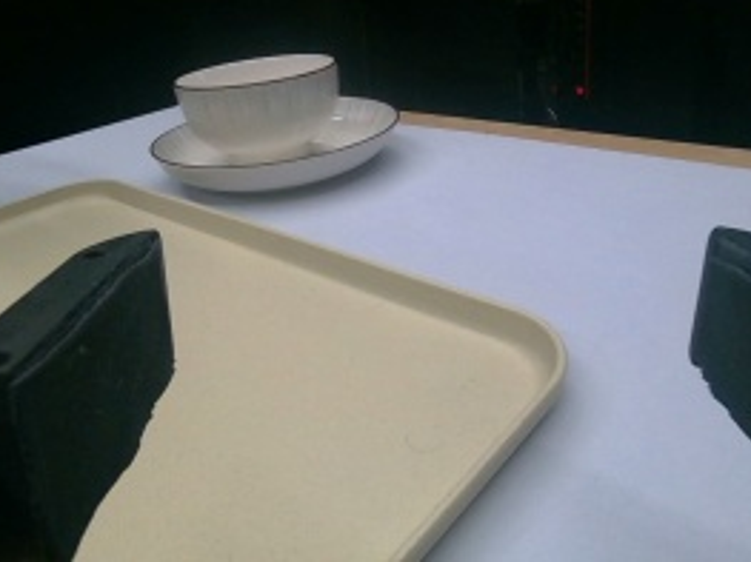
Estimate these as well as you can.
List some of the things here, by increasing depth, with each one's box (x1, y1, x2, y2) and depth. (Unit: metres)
- white cup: [174, 54, 340, 163], 0.404 m
- white saucer: [151, 97, 400, 191], 0.488 m

